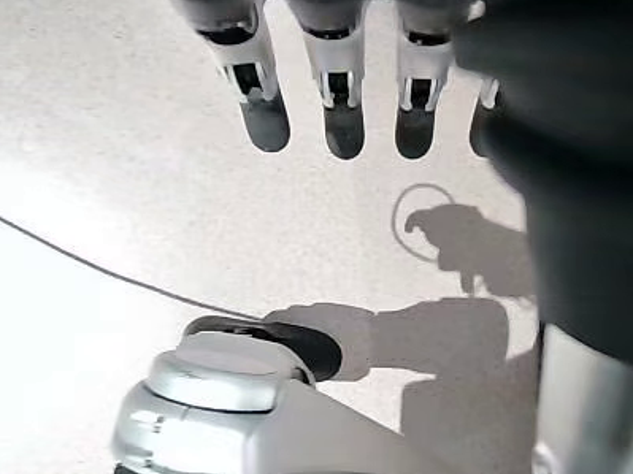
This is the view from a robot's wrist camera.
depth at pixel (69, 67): 61.4 cm.
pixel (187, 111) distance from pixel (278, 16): 18.1 cm.
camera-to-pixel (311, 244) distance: 63.9 cm.
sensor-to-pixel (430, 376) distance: 63.4 cm.
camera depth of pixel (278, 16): 68.4 cm.
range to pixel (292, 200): 64.5 cm.
